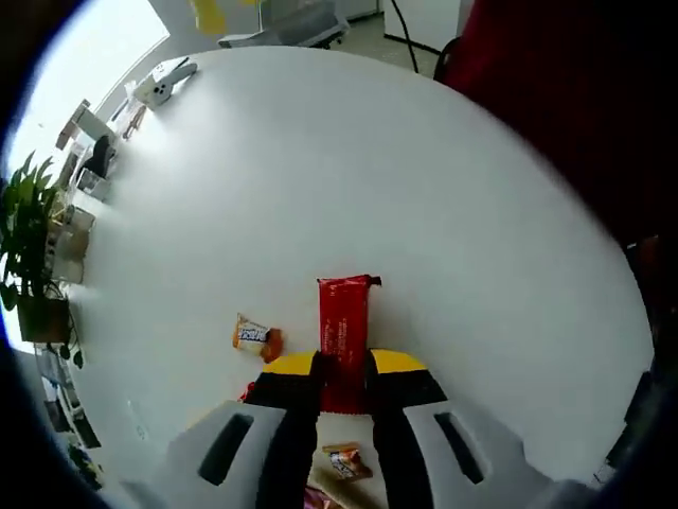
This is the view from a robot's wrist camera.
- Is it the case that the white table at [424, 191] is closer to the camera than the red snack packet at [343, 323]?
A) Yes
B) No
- B)
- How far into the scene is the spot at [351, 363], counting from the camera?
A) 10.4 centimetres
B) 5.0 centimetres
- A)
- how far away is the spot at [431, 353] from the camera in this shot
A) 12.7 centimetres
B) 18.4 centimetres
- A)
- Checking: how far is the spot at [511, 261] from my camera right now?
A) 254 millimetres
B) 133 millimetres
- B)
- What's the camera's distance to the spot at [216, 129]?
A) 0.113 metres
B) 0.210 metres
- B)
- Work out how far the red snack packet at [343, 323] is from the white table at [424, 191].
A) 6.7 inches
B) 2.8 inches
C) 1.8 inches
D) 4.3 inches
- D)
